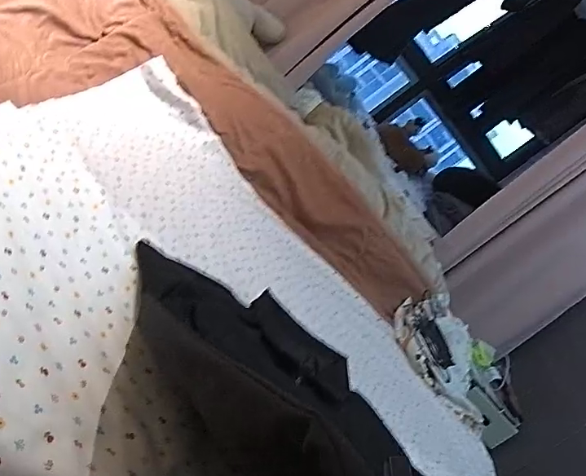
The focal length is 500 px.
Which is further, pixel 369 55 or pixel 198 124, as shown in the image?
pixel 369 55

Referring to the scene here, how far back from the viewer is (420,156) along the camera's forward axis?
8.330 feet

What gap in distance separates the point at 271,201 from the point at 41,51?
1.908 ft

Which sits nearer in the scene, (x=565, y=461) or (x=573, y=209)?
(x=565, y=461)

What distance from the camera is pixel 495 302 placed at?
2.081m

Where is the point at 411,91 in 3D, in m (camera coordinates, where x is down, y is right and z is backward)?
(-0.848, 0.637, -2.707)

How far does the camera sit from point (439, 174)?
8.203ft

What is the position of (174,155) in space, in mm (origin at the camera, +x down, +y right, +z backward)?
(-151, -209, -866)

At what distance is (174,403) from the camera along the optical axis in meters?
0.391

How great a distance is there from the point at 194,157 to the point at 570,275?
185.0 centimetres

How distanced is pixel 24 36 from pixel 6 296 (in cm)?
53.8

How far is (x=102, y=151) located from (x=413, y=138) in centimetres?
232.8

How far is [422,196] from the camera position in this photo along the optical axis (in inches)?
94.69

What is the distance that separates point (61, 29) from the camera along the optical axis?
0.741 metres

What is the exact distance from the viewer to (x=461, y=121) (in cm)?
274.6

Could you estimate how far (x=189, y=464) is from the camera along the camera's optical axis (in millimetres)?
351

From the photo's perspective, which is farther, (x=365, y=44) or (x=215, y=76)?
(x=365, y=44)

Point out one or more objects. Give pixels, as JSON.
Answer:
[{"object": "large black garment", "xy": [236, 361]}]
